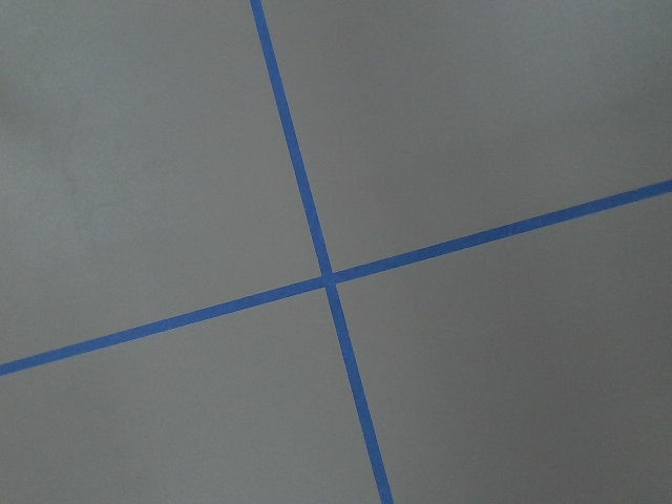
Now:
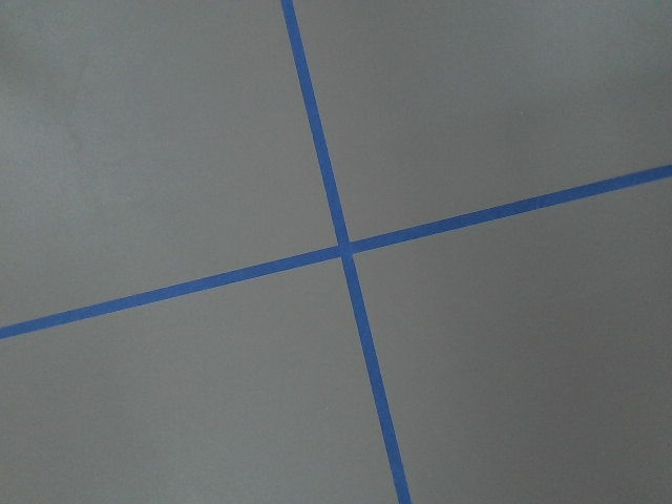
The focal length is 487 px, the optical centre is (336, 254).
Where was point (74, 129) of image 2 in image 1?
[69, 173]
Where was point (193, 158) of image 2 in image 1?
[182, 196]
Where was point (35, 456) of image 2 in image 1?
[36, 488]
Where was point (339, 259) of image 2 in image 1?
[323, 290]
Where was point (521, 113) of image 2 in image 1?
[491, 145]
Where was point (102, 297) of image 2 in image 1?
[98, 332]
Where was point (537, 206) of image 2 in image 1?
[510, 233]
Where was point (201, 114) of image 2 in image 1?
[189, 155]
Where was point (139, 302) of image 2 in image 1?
[133, 336]
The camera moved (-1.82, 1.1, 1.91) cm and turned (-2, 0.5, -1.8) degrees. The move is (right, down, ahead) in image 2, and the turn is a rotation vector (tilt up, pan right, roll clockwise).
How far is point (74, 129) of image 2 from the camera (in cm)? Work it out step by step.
In image 1: (69, 173)
Lens distortion: small
With the camera's turn undone = (69, 173) rotated by (2, -0.5, 1.8) degrees = (65, 146)
Disparity in y = 146 − 129 = 17 px
Pixels from centre = 146 − 254 = -108 px
Depth = (focal length × move down − pixels from centre × move ahead) / disparity = (487 × 1.1 − (-108) × 1.91) / 17 = (535.7 − (-206.28)) / 17 = 741.98 / 17 = 43.6 cm
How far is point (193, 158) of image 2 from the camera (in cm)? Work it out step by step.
In image 1: (182, 196)
Lens distortion: small
With the camera's turn undone = (182, 196) rotated by (2, -0.5, 1.8) degrees = (179, 174)
Disparity in y = 174 − 158 = 16 px
Pixels from centre = 174 − 254 = -80 px
Depth = (focal length × move down − pixels from centre × move ahead) / disparity = (487 × 1.1 − (-80) × 1.91) / 16 = (535.7 − (-152.8)) / 16 = 688.5 / 16 = 43.0 cm
